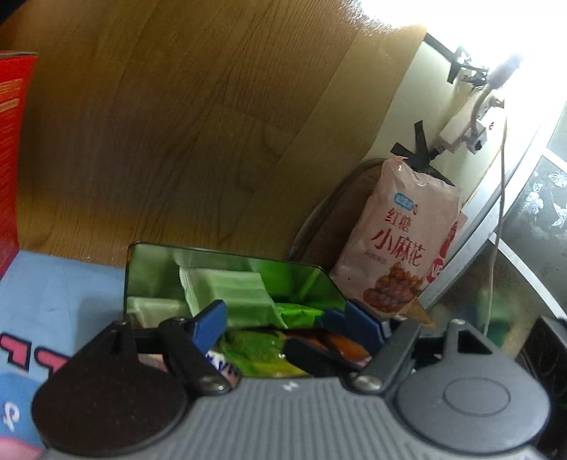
Find the distance between the point at column 95, row 145 and the camera. Reply in plain English.
Answer: Relative to the camera, the point at column 95, row 145 sits at a depth of 179 mm.
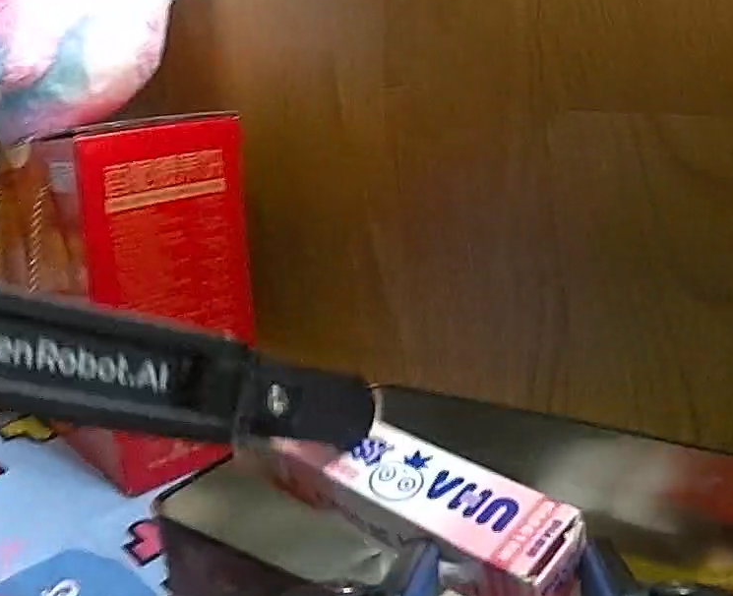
Find the distance between the point at column 549, row 286 and the camera. Reply in plain English.
Answer: Relative to the camera, the point at column 549, row 286 sits at a depth of 342 mm.
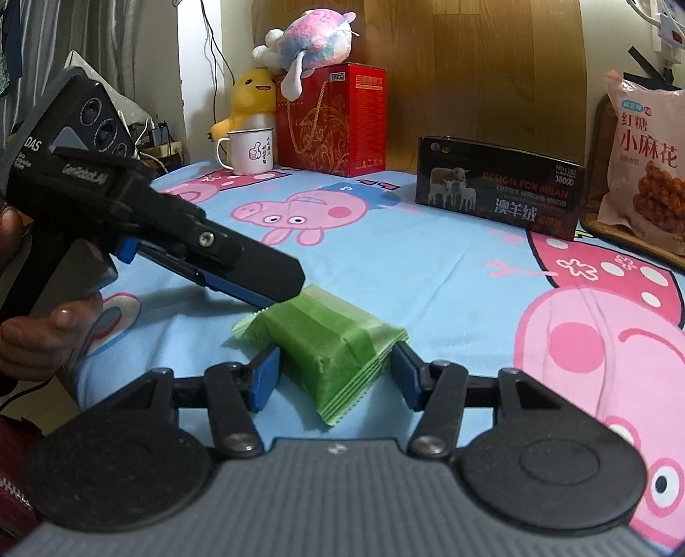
Find the distance between the point at column 442, row 33 and the camera. Reply in plain English.
Answer: Relative to the camera, the point at column 442, row 33 sits at a depth of 401 mm.
